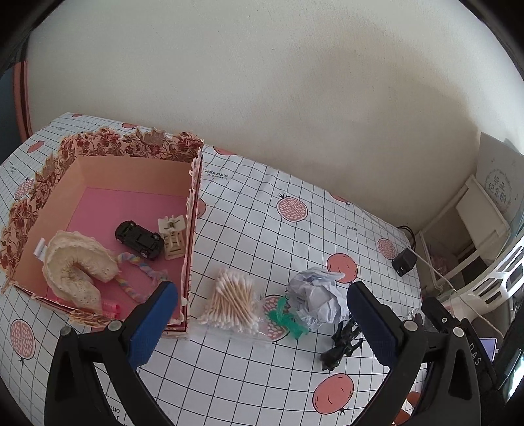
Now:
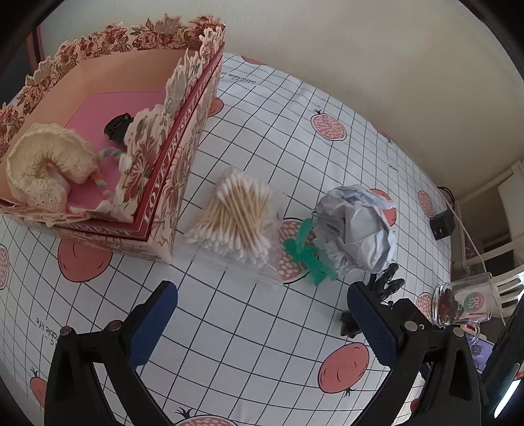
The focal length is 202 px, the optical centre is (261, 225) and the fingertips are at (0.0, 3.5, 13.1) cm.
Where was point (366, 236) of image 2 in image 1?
[321, 305]
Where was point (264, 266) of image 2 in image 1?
[256, 333]
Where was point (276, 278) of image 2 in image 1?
[266, 339]
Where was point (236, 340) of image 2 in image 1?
[246, 385]
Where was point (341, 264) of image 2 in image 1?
[312, 322]
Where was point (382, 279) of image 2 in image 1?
[349, 324]
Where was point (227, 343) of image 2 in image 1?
[239, 388]
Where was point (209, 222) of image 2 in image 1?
[214, 309]
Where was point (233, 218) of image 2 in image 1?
[231, 304]
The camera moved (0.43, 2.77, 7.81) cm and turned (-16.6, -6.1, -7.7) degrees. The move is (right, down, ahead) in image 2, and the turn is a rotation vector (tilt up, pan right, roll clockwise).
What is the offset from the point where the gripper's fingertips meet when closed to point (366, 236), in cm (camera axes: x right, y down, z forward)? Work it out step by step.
Same point in image 1: (321, 305)
Lens distortion: too large to triangulate
Depth: about 12.7 cm
Right of the camera: about 7.3 cm
Down from the camera: about 0.8 cm
Offset = (right, down, depth) - fingertips = (7.3, 0.8, 12.7) - (0.0, 3.5, 13.1) = (7.3, -2.7, -0.4) cm
Would the fingertips close on that exact spot? no
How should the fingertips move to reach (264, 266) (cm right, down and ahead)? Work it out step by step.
Same point in image 1: (256, 333)
Lens distortion: too large to triangulate
Depth: about 17.6 cm
Right of the camera = (x - centre x) * depth / focal length = (264 - 261) * 17.6 / 202 = 0.3 cm
Down from the camera = (y - centre y) * depth / focal length = (266 - 225) * 17.6 / 202 = 3.6 cm
Offset = (right, down, depth) - fingertips = (0.3, 3.6, 17.6) - (0.0, 3.5, 13.1) = (0.3, 0.1, 4.5) cm
Would the fingertips close on that exact spot? no
